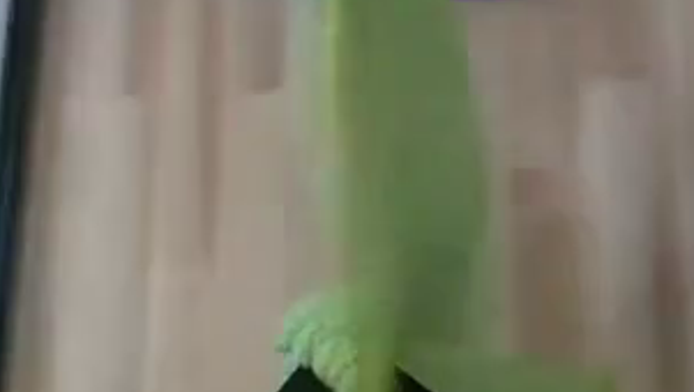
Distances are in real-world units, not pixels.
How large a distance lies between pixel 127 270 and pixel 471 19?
26.5 cm

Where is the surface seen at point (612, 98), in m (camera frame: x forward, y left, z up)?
(0.440, -0.149, 0.054)

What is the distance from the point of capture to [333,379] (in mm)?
92

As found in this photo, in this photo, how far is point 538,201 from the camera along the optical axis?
43.1 cm

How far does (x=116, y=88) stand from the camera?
0.51m

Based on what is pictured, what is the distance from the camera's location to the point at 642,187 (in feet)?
1.39

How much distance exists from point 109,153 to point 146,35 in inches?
3.40

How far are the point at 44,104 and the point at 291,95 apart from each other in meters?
0.18

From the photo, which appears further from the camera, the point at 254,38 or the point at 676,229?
the point at 254,38

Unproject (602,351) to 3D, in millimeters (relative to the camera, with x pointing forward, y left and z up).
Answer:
(402, -135, -83)

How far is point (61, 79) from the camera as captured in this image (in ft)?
1.71

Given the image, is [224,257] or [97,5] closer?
[224,257]

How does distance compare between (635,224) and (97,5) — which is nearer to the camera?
(635,224)

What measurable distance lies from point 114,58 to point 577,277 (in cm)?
33.5

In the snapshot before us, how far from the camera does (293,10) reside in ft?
1.63

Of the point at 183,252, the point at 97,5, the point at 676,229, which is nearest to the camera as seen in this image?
the point at 676,229

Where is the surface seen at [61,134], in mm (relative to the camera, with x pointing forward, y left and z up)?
(507, 198, 42)

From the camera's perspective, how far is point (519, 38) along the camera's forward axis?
0.46m

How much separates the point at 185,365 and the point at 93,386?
64mm

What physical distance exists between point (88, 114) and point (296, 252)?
0.595 feet

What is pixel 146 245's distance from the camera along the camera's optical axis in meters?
0.47

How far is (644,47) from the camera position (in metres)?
0.45

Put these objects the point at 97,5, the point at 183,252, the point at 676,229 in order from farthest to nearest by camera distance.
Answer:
1. the point at 97,5
2. the point at 183,252
3. the point at 676,229
